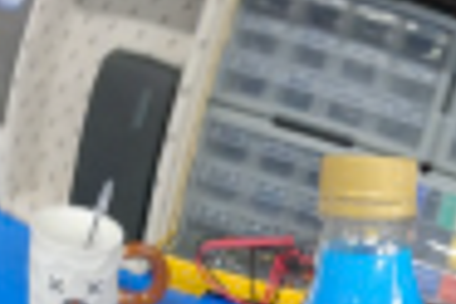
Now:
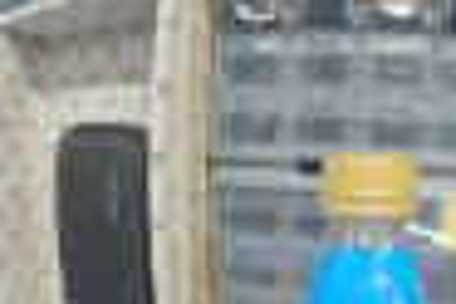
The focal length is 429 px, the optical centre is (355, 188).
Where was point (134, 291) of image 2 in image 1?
[138, 182]
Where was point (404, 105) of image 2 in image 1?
[357, 97]
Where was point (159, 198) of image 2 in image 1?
[179, 120]
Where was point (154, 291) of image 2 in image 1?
[154, 186]
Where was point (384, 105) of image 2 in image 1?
[344, 93]
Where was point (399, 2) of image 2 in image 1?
[374, 23]
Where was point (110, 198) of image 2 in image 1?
[138, 110]
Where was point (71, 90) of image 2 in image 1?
[108, 15]
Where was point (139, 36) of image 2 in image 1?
out of view
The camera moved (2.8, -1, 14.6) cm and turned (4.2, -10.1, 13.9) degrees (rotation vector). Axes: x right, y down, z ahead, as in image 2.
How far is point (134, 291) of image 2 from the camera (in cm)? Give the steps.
Same point in image 1: (138, 182)
Lens distortion: too large to triangulate
Depth ≈ 30.0 cm
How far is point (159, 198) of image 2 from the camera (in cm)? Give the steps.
Same point in image 1: (179, 120)
Lens distortion: too large to triangulate
Depth ≈ 28.4 cm
